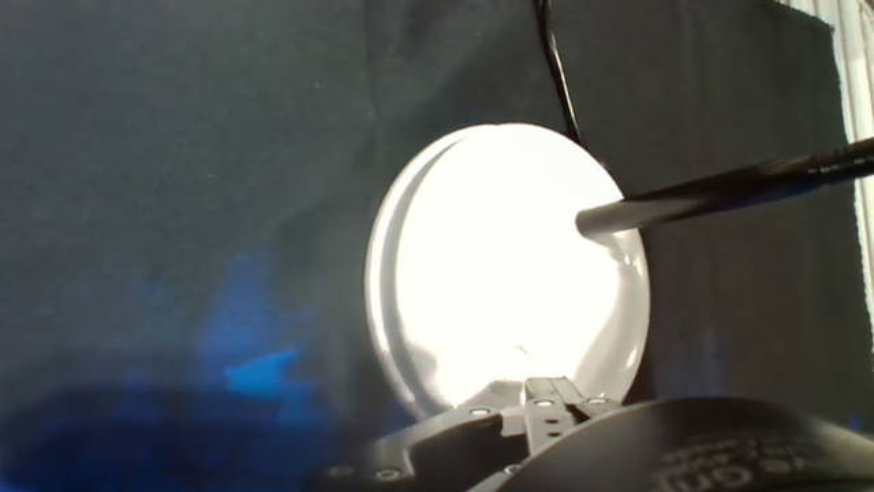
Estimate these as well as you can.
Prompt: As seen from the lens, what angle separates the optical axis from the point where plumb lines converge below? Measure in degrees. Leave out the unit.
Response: 35

